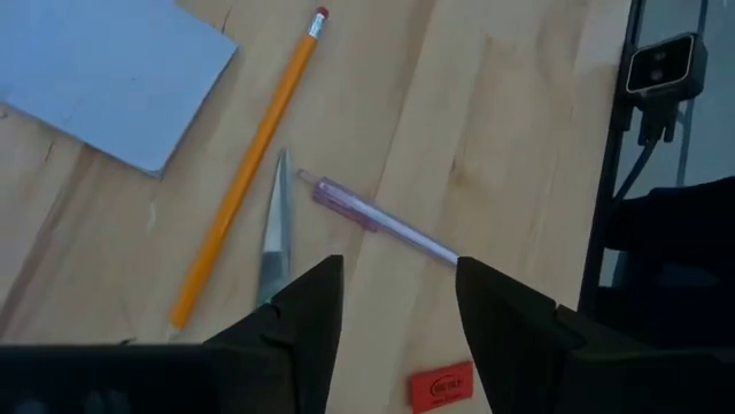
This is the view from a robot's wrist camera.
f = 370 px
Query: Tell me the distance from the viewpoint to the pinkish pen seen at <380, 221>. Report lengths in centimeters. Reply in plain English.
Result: Estimated at 21.7cm.
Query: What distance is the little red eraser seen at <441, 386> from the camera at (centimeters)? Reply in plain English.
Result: Close to 22.9cm.
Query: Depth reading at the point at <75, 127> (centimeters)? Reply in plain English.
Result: Close to 15.2cm.
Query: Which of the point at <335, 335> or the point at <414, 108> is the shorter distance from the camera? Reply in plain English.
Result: The point at <335, 335> is the nearer one.
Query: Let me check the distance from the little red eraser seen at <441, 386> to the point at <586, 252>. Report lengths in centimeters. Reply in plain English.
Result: Looks like 17.2cm.
